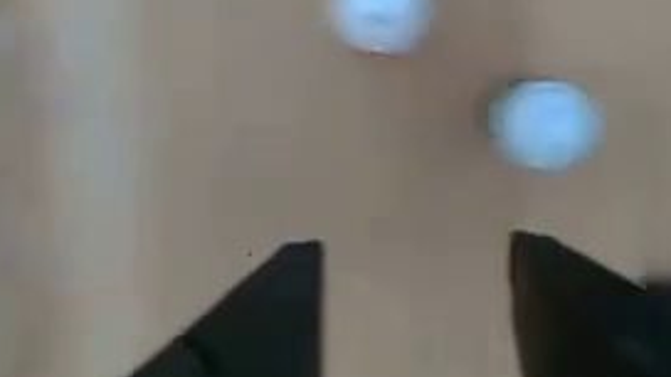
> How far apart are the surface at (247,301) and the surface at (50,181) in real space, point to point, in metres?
Approx. 0.125 metres
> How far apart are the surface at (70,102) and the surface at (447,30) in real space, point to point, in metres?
Approx. 0.091 metres
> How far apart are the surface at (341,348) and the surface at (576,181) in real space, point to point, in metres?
Approx. 0.067 metres
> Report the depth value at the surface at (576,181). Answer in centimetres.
Approx. 18.3 centimetres
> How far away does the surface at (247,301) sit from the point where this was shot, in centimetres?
Approx. 8.4 centimetres
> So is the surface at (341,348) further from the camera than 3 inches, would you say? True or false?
True
